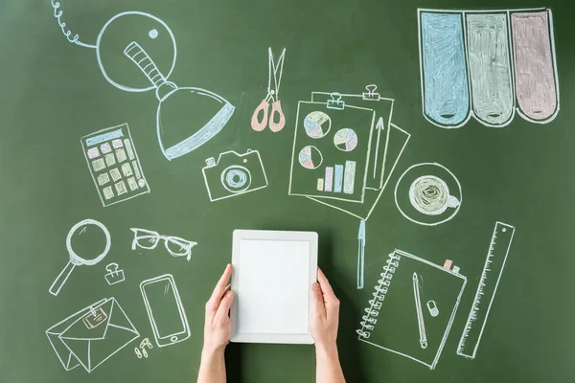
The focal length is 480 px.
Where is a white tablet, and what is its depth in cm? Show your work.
Pixel: (272, 285)
Opposite edges: (266, 342), (277, 232)
Span in the image = √((277 − 266)² + (342 − 232)²) = 111 px
True span ≈ 23.9 cm
Distance from the camera = focal length × true span / span in the image = 480 × 23.9 / 111 = 103.4 cm
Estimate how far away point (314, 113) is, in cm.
108.8
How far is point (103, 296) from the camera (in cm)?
104.8
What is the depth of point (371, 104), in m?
1.094
